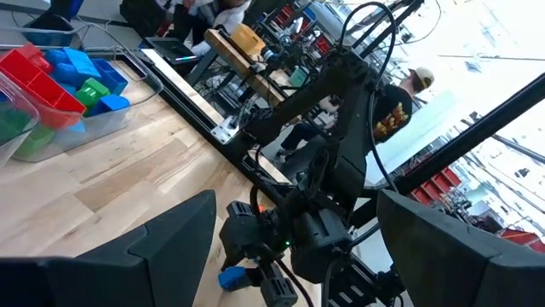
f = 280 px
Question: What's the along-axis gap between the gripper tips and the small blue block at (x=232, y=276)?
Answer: 24.5 centimetres

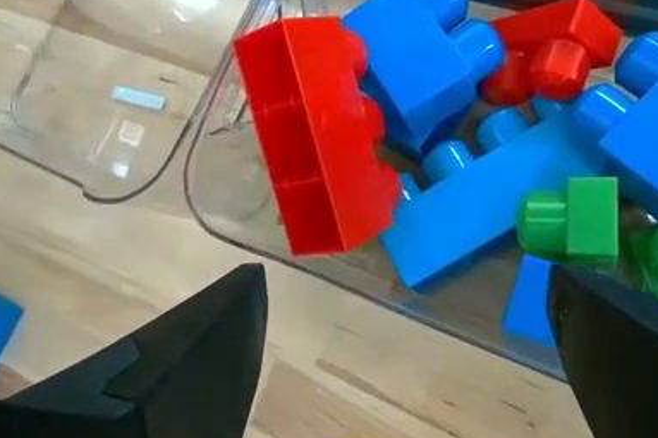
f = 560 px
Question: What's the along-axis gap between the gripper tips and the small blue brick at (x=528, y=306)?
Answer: 9.4 centimetres

